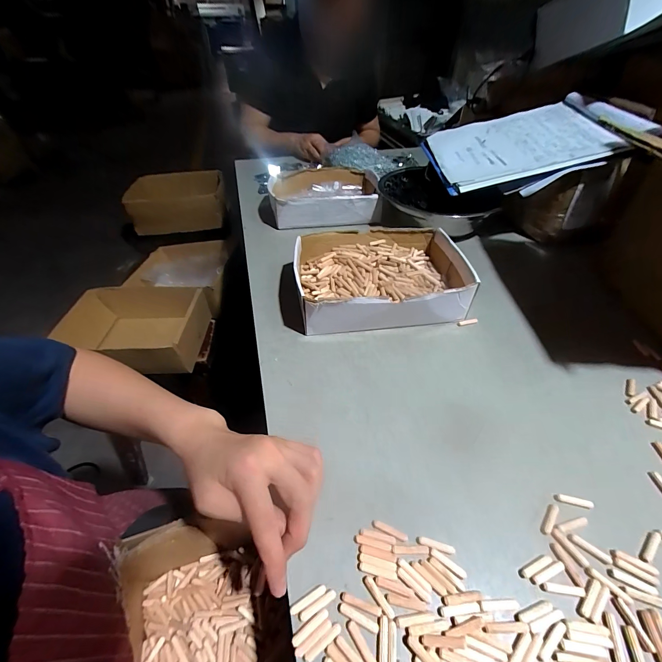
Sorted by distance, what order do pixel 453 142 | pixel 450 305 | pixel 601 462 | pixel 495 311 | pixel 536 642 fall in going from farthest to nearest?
pixel 453 142 → pixel 495 311 → pixel 450 305 → pixel 601 462 → pixel 536 642

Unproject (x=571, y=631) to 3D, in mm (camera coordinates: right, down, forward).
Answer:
(174, 218, 231)

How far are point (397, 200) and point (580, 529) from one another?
1.858 feet

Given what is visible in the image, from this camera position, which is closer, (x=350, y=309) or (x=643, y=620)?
(x=643, y=620)

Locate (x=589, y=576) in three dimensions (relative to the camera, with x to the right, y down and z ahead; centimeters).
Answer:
(20.7, 19.6, 25.5)

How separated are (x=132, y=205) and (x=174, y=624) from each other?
4.127ft

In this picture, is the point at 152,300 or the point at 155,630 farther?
the point at 152,300

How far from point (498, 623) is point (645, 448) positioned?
24.8 centimetres

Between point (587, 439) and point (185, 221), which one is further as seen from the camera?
point (185, 221)

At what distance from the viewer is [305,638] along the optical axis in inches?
8.94

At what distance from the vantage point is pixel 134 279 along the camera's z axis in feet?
3.551

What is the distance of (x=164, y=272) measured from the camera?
1.084 meters

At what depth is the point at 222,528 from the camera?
0.343 meters

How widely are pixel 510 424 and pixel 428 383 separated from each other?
95mm

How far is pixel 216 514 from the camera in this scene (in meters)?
0.253

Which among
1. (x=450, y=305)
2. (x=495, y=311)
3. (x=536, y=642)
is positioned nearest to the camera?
(x=536, y=642)

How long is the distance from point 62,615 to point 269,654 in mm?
220

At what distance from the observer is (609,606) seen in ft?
0.794

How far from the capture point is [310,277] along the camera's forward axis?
20.30 inches

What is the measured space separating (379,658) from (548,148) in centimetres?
70.9

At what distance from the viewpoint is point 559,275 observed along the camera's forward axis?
0.554 m

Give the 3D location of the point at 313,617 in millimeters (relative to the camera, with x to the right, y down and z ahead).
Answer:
(-13, 212, 235)

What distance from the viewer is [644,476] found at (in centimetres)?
31.2
